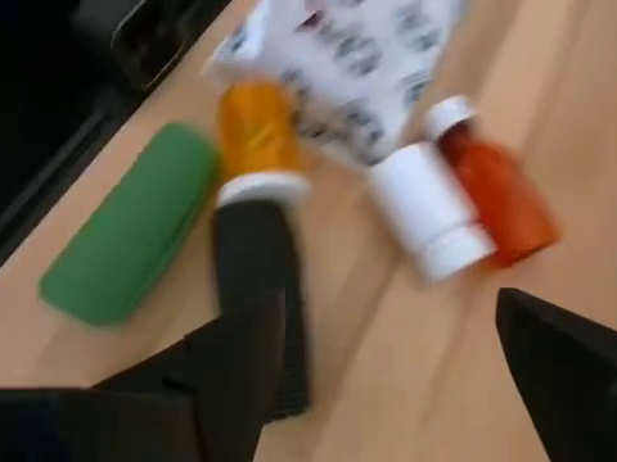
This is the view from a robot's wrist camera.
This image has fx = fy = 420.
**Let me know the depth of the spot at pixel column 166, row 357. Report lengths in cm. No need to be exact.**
7 cm

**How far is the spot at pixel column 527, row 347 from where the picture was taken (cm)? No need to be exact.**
8 cm

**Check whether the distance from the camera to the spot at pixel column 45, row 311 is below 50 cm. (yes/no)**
yes

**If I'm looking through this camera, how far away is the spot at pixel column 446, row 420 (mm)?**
211 mm

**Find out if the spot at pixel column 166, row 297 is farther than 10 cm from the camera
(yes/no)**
yes

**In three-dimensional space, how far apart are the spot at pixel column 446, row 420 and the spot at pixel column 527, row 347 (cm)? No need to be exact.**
15 cm

